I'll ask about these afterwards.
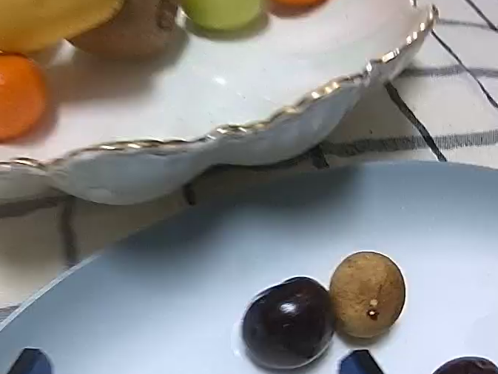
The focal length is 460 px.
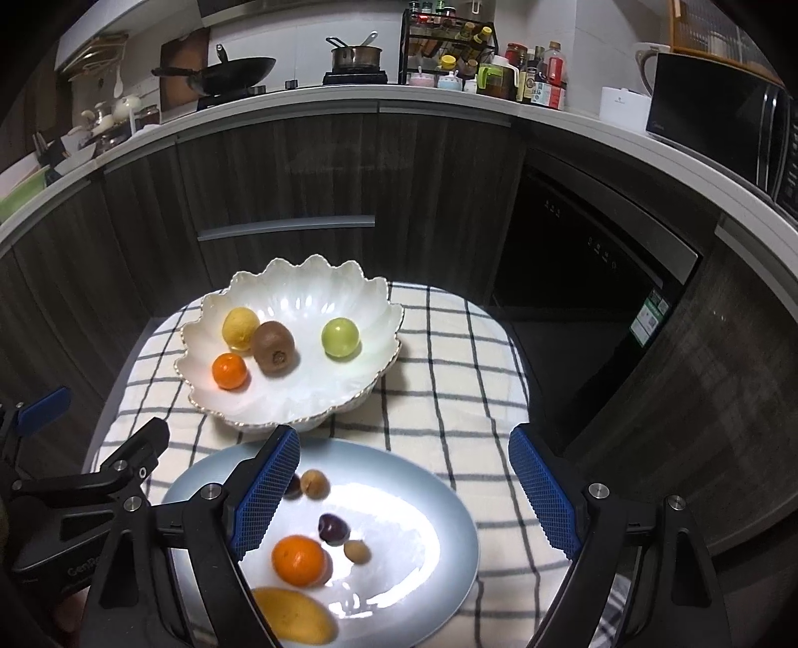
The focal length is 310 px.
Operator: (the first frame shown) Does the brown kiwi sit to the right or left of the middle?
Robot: Left
